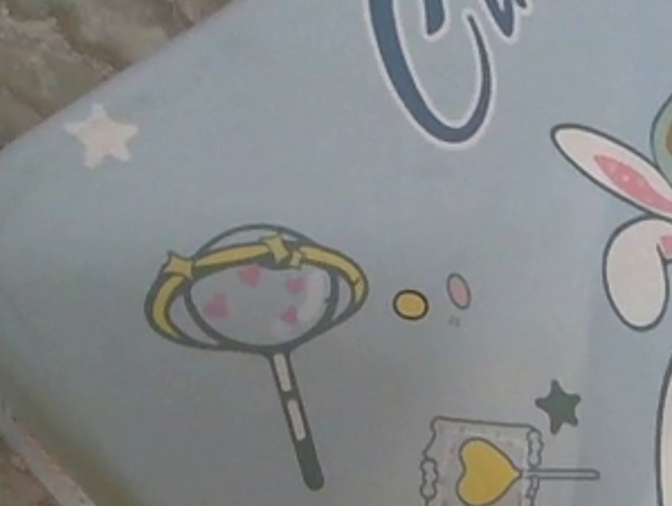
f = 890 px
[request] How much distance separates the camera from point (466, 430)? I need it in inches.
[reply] 3.6 inches
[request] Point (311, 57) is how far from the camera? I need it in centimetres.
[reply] 9.2 centimetres
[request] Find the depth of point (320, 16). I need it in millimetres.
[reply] 94 millimetres
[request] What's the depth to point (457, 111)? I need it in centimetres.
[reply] 9.9 centimetres
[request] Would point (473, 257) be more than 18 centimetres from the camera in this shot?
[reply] Nope
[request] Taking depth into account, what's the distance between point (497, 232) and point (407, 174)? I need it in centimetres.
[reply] 1.3 centimetres
